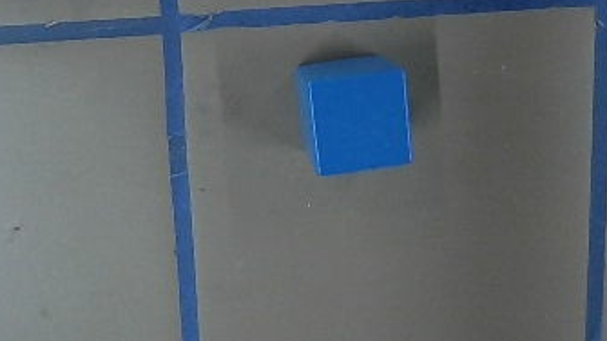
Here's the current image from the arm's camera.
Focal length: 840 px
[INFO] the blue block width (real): 5.3 cm
